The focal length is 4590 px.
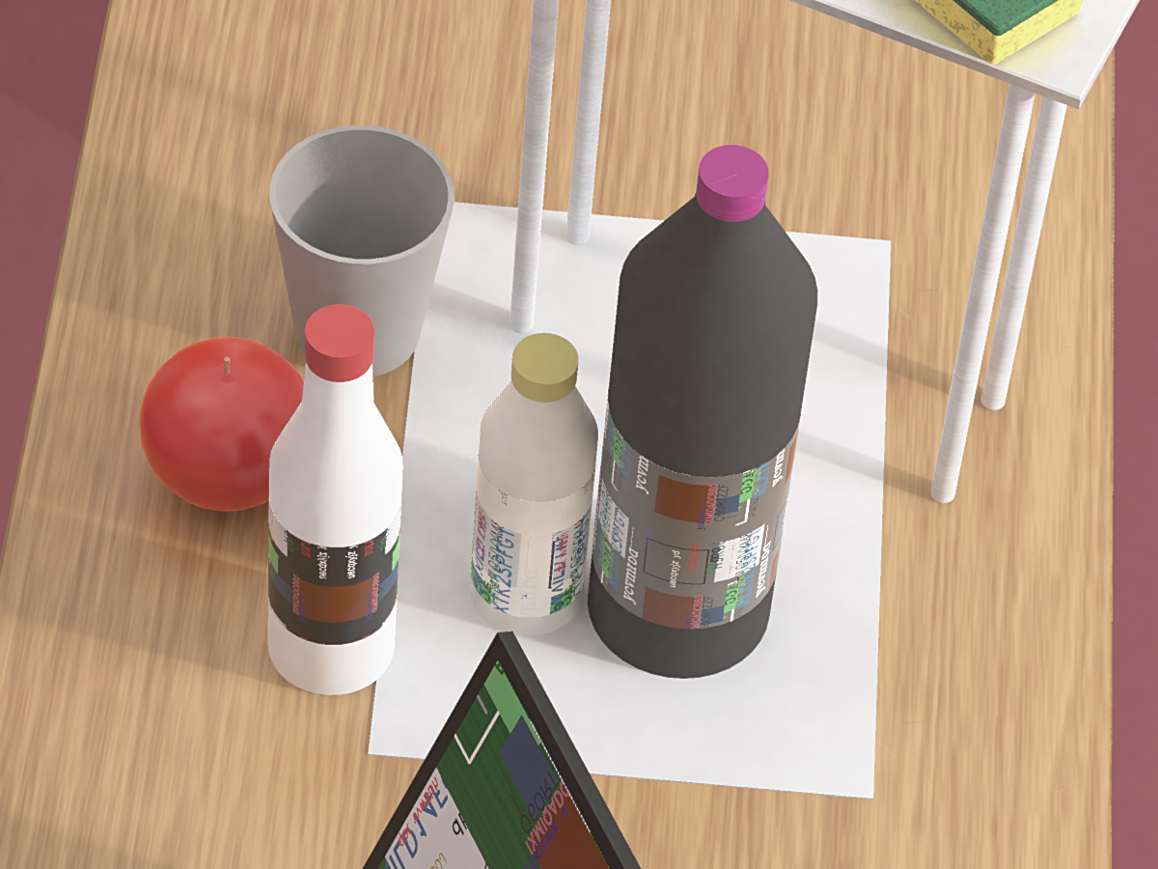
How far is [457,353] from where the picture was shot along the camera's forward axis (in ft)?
7.508

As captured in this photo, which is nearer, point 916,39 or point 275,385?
point 916,39

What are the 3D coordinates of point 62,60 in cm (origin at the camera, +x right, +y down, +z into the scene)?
(-37.2, -27.0, 330.5)

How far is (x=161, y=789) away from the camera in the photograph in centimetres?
211.7

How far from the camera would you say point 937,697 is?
2.175m

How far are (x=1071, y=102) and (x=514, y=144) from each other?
450 millimetres

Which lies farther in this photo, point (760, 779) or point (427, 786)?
point (760, 779)

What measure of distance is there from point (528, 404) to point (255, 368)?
0.171 metres

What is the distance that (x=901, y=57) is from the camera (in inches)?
95.87

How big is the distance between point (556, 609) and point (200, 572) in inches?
6.82

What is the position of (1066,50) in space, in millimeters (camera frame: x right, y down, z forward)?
(215, -169, 2018)

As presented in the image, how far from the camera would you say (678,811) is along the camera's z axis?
6.976 feet

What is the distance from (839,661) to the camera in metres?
2.184

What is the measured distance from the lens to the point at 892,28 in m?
2.021

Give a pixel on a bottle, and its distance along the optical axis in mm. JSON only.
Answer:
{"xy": [334, 518], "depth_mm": 2048}

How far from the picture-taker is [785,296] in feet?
6.534

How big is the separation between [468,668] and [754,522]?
0.554 feet

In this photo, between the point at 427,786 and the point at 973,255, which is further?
the point at 973,255
